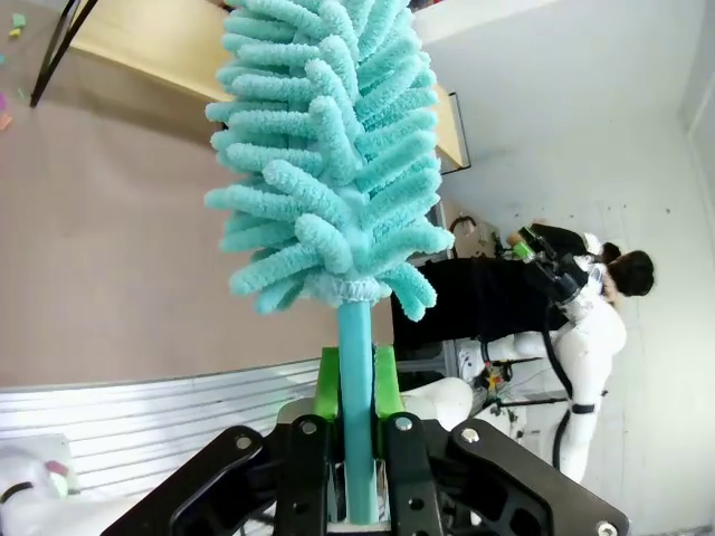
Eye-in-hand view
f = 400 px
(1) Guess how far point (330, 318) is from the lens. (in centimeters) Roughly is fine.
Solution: 92 centimeters.
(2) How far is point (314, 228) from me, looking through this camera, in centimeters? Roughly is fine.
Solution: 10 centimeters.
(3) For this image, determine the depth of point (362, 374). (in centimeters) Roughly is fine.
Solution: 12 centimeters.
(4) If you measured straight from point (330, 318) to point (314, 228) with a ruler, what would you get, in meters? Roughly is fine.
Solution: 0.83 meters.
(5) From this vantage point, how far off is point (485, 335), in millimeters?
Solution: 1585 millimeters.
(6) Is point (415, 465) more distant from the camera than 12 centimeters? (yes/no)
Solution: No.
